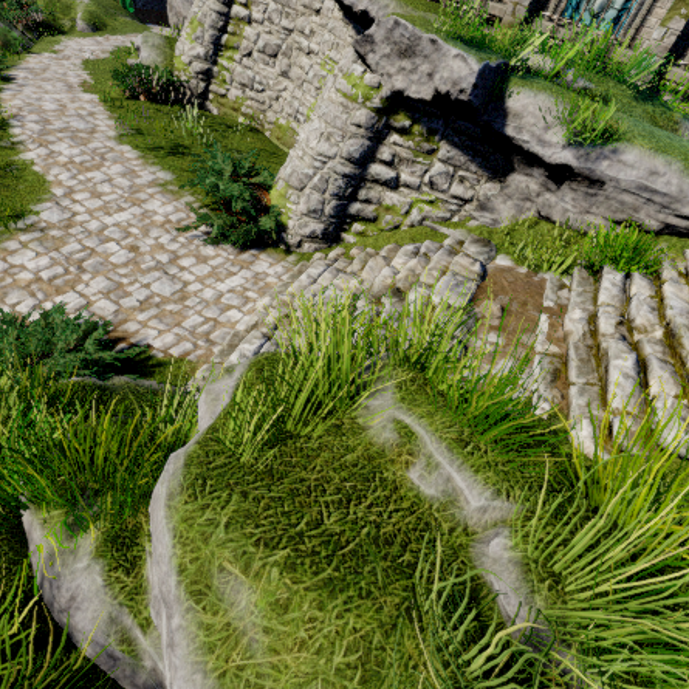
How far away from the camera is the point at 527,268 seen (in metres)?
7.92

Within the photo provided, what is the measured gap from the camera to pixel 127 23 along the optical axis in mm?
22830

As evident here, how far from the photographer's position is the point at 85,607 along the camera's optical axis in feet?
9.30

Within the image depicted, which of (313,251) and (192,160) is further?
(192,160)

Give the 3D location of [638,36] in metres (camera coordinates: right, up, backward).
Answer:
(6.19, 6.52, -10.68)

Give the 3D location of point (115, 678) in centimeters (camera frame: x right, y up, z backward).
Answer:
(-134, -195, -286)

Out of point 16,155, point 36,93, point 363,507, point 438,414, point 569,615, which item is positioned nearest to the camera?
point 569,615

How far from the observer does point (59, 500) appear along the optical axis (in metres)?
2.98

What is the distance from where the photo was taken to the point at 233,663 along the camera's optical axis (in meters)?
1.96

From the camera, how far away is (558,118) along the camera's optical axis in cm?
792

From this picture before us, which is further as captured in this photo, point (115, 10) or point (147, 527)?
point (115, 10)

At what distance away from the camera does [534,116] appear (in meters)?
8.10

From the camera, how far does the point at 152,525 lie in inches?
98.6

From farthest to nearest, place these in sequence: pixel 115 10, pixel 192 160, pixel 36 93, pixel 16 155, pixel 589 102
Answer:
pixel 115 10 → pixel 36 93 → pixel 192 160 → pixel 16 155 → pixel 589 102

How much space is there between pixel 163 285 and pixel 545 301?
601 centimetres

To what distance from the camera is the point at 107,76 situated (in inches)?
627

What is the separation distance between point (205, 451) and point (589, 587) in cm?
200

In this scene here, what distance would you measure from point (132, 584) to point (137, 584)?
0.03 metres

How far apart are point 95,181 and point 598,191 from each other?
9.34 m

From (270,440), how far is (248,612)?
1.01m

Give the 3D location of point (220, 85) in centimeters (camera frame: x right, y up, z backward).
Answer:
(-377, 782, -1470)

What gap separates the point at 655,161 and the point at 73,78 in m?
16.0

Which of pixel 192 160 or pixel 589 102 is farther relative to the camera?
pixel 192 160
